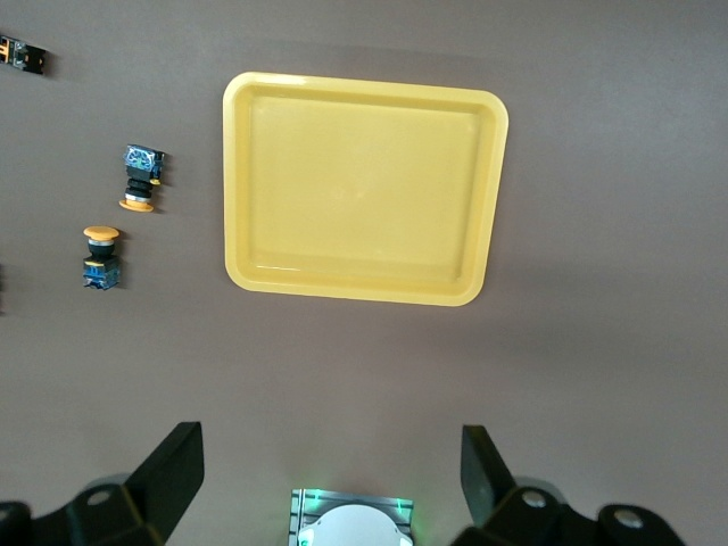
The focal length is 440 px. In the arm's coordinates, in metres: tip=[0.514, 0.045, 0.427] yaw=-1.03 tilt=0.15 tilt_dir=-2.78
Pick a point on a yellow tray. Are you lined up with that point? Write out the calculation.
Yellow tray: pixel (362, 182)
Spot straight below the gripper: (363, 233)
Gap right in the image ≈ -0.001 m
Gap up in the image ≈ 0.066 m
Image right, in the arm's axes = (cos(yaw), sin(yaw)) = (cos(-1.03), sin(-1.03)) = (0.515, -0.857)
Image up, in the arm's axes = (-sin(yaw), cos(yaw)) = (0.857, 0.515)
Move = gap right · image right + gap up · image up = -0.001 · (0.515, -0.857) + 0.066 · (0.857, 0.515) = (0.056, 0.035) m
Target = tip + move = (0.514, 0.045) + (0.056, 0.035) = (0.570, 0.080) m
Length of the move = √(0.056² + 0.035²) = 0.066 m
Lined up (within 0.02 m)? 0.066 ≥ 0.02, so no
